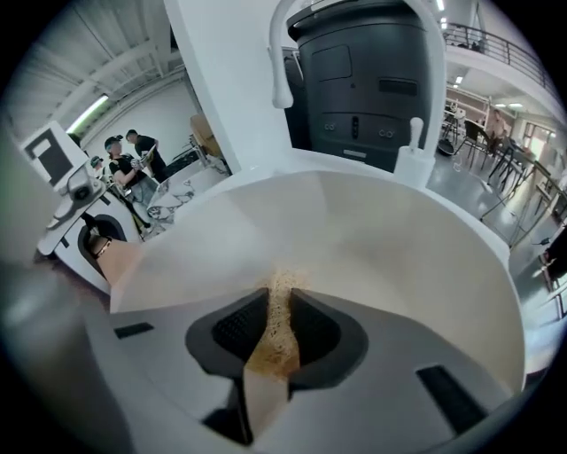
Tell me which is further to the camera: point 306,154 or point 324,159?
point 306,154

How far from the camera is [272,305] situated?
0.11 metres

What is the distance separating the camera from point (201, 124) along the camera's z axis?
99.6cm

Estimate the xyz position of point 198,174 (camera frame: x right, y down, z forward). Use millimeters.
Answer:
(-415, -245, 574)

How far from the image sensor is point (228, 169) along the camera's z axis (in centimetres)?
64.9

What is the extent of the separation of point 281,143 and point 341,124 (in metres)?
0.26

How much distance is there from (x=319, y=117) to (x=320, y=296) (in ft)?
2.18

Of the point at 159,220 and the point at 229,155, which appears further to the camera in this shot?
the point at 159,220

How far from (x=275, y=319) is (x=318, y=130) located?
27.21 inches

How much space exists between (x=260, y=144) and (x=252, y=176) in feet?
0.44

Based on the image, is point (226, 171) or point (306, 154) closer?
point (306, 154)

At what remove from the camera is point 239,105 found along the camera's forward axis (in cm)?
32.8

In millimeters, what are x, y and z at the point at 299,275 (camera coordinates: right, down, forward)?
(17, 49, 123)

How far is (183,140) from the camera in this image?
75.63 inches

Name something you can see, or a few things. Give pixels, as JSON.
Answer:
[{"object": "dark cabinet", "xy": [364, 79]}]

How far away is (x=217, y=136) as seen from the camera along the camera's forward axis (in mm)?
461

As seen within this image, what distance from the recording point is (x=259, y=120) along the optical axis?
39.1 centimetres

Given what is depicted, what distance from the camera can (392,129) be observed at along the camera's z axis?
0.31 metres
